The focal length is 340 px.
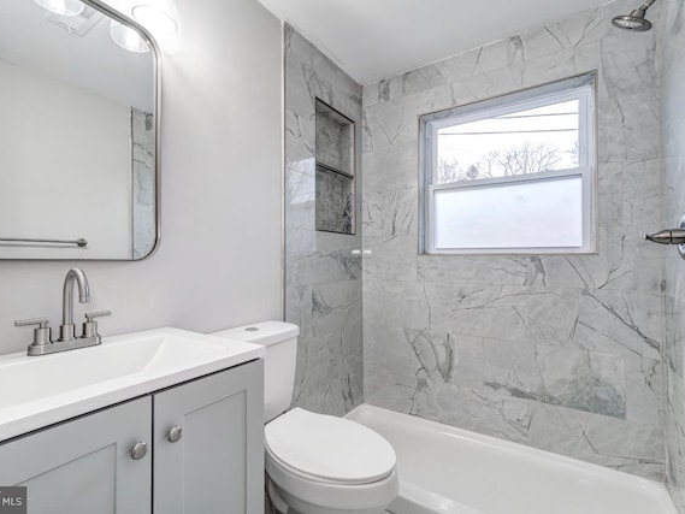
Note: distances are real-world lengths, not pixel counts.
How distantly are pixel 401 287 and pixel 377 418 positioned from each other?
2.85 ft

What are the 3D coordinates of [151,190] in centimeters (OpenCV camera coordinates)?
(-65, -22, 114)

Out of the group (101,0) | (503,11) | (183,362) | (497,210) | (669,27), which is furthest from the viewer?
(497,210)

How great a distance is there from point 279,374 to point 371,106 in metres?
1.87

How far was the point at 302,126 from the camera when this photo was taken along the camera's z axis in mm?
1855

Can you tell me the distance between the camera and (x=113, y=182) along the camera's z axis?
1058mm

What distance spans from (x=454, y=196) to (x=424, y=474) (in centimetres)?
156

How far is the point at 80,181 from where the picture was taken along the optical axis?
3.23ft

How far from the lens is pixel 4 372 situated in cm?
75

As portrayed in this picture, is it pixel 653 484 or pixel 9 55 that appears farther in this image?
pixel 653 484

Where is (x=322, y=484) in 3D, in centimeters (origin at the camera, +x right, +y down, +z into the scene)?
(-7, 70, 106)

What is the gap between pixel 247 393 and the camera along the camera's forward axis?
0.89 metres

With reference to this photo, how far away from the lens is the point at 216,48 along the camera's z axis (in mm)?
1396

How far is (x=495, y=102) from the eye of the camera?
2.03 m

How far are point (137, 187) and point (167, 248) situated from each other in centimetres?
23

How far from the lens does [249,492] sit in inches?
35.3

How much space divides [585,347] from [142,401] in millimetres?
1919

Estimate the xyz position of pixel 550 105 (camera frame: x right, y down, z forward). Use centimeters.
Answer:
(114, -84, 195)

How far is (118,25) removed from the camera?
1082 millimetres

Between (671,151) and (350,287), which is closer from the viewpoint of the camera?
(671,151)

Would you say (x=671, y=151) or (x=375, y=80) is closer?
(x=671, y=151)

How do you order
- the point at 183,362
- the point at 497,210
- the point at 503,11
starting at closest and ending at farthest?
the point at 183,362 < the point at 503,11 < the point at 497,210

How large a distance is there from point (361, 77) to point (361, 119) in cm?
26
